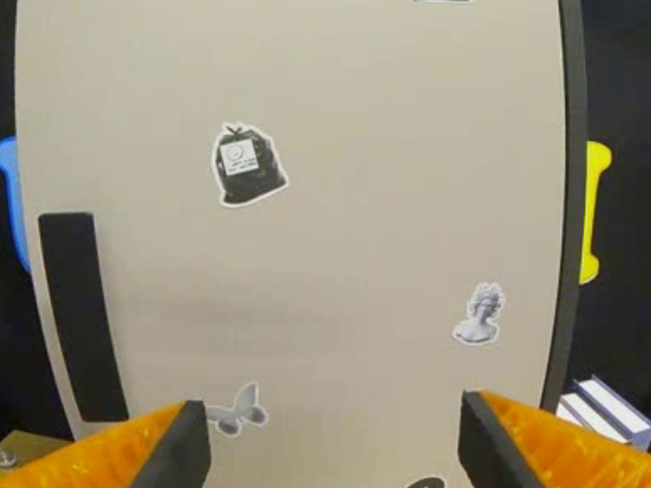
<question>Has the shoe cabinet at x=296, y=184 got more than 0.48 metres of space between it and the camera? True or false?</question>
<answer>False.</answer>
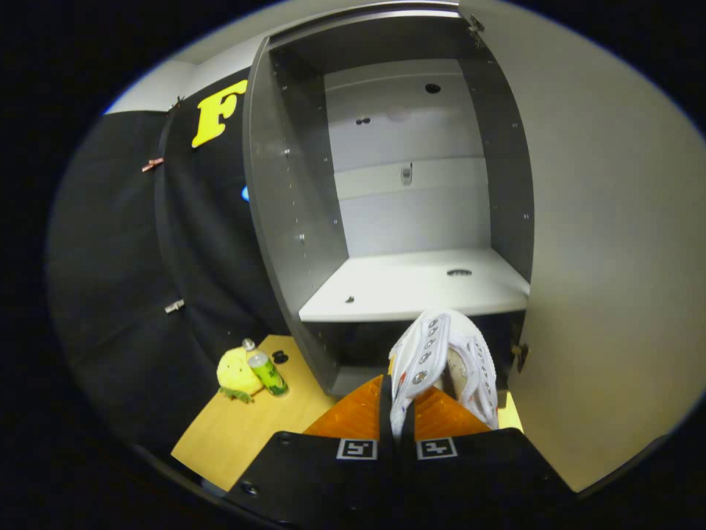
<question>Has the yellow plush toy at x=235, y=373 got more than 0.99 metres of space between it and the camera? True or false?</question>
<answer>False.</answer>
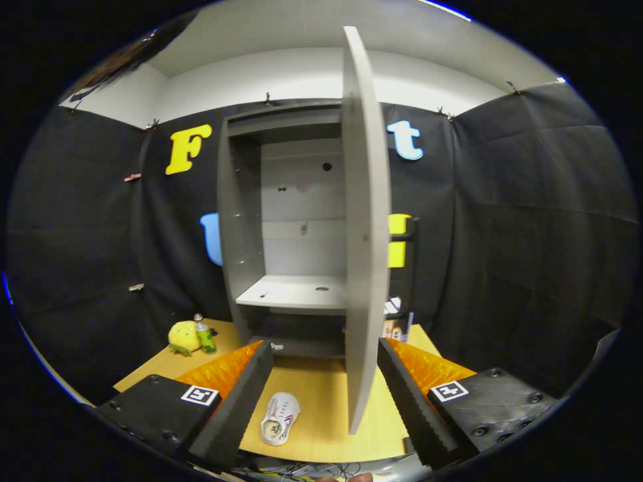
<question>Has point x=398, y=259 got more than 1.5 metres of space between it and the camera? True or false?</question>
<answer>False.</answer>
